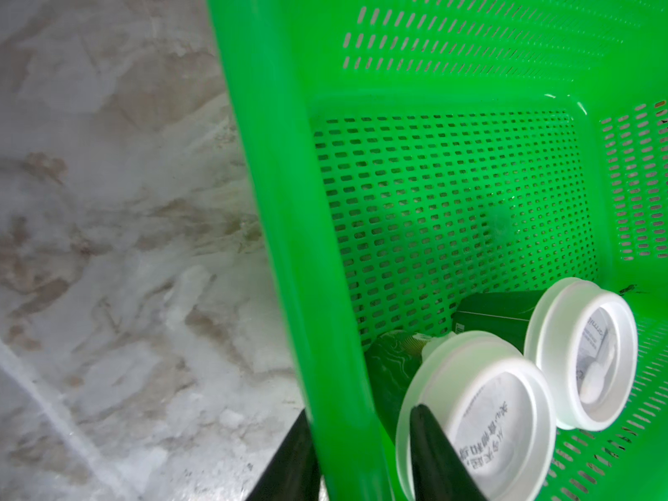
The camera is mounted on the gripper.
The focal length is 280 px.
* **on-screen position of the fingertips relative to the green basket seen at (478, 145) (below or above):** below
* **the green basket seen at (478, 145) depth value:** 212 millimeters
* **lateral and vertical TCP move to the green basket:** 84 millimeters to the right, 65 millimeters up
